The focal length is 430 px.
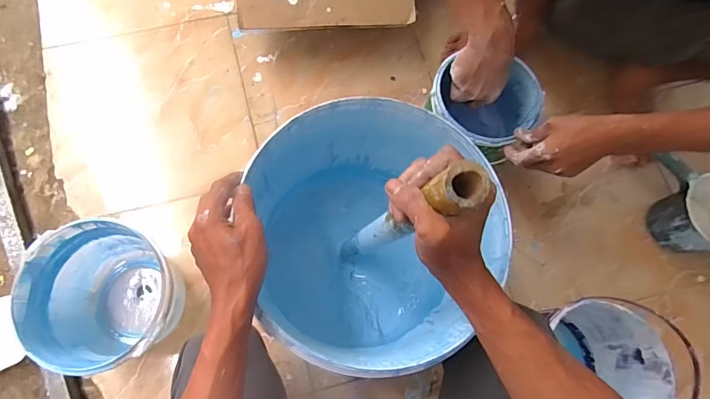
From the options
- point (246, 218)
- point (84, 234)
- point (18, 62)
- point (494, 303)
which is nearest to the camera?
point (494, 303)

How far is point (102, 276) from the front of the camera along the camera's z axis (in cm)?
73.5

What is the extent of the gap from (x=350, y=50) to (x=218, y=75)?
0.299 m

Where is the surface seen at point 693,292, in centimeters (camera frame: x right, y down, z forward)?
(62.8, 17.4, 85.5)

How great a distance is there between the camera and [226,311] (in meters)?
0.379

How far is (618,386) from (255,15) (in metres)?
0.891

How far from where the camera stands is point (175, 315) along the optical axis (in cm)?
68.3

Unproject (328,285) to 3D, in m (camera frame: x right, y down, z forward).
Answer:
(-0.044, 0.136, 0.673)

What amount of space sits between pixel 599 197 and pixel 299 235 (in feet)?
2.077

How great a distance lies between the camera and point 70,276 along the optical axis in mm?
661

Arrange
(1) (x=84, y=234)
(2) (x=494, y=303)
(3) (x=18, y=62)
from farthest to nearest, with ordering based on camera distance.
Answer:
(3) (x=18, y=62) > (1) (x=84, y=234) > (2) (x=494, y=303)

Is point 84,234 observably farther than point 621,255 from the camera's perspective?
No

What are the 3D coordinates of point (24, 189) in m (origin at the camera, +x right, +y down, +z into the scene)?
(-0.641, -0.019, 0.772)

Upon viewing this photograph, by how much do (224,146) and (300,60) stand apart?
259 mm

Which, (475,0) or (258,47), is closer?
(475,0)

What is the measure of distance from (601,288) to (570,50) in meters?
0.491

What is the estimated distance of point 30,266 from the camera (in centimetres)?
56.9

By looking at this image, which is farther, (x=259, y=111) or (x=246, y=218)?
(x=259, y=111)

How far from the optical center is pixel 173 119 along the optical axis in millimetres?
845

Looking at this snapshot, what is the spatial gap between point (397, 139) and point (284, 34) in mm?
499

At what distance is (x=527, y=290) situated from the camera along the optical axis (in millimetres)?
820

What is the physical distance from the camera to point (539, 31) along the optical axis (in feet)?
3.190

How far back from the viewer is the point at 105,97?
33.02 inches
